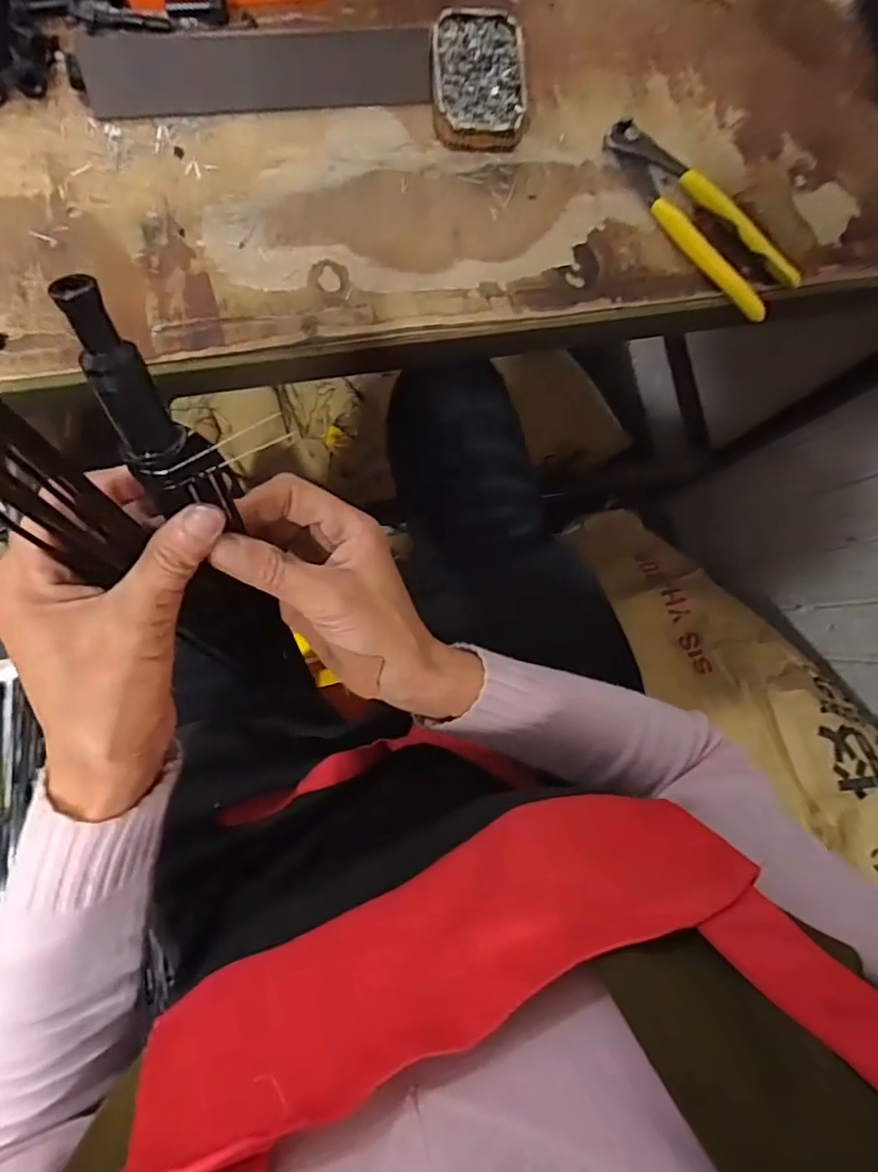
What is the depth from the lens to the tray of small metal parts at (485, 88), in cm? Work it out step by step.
Edges: (478, 8), (478, 150)
True size across the line of sight: about 9.6 cm
Size in the image = 150 - 8 = 142 px
Focal length: about 590 px
Distance = focal length * true size / size in the image = 590 * 9.6 / 142 = 39.9 cm
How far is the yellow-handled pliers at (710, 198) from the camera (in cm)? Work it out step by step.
Edges: (624, 118), (793, 287)
True size across the line of sight: about 16.5 cm
Size in the image = sqrt((793 - 624)^2 + (287 - 118)^2) = 239 px
Distance = focal length * true size / size in the image = 590 * 16.5 / 239 = 40.7 cm
